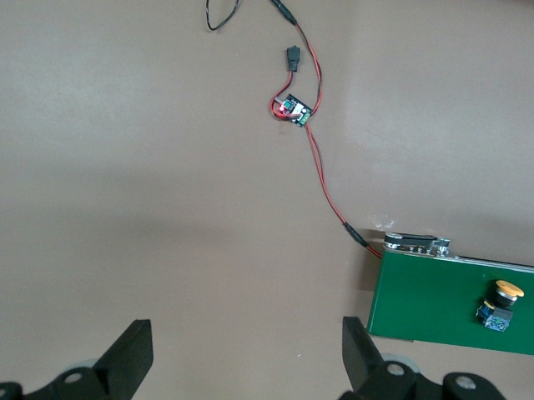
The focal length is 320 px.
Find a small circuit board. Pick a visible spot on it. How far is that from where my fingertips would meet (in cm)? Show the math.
Where the fingertips would meet: pixel (249, 325), depth ≈ 16.4 cm
Small circuit board: pixel (294, 107), depth ≈ 53.8 cm
Ahead = object depth − fingertip depth = 53.8 − 16.4 = 37.4 cm
Right of the fingertips ≈ 5.1 cm
Down from the fingertips ≈ -22.2 cm
Distance = √(ahead² + right² + down²) = √(37.4² + 5.1² + (-22.2)²) = 43.8 cm
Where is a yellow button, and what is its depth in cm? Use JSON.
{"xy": [511, 289], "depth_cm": 51.8}
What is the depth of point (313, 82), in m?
0.541
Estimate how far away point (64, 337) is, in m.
0.620
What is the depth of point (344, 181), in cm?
57.2
